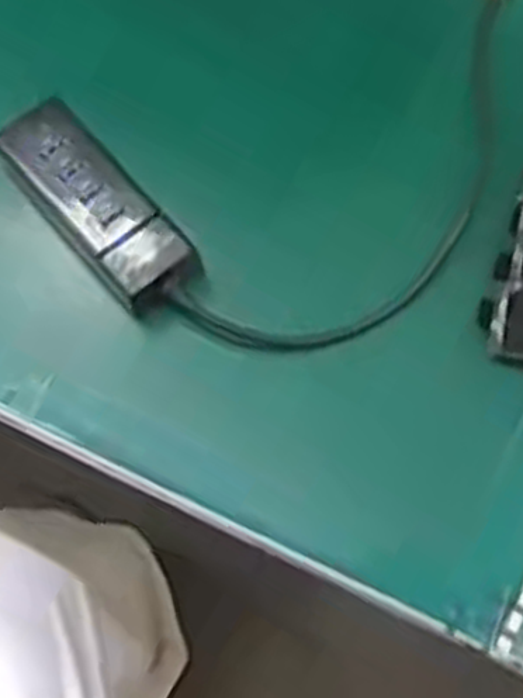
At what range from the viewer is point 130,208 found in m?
0.46

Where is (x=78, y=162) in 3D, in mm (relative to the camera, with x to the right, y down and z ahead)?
(-82, -83, 474)

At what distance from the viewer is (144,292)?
453 millimetres

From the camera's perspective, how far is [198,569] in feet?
3.80

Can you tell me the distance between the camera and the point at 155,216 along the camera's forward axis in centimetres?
46.1

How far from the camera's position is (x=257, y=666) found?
3.505ft

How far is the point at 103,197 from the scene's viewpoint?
466mm

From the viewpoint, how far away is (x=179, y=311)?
479 mm

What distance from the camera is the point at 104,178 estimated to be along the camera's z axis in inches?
18.56

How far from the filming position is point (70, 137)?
0.48 metres
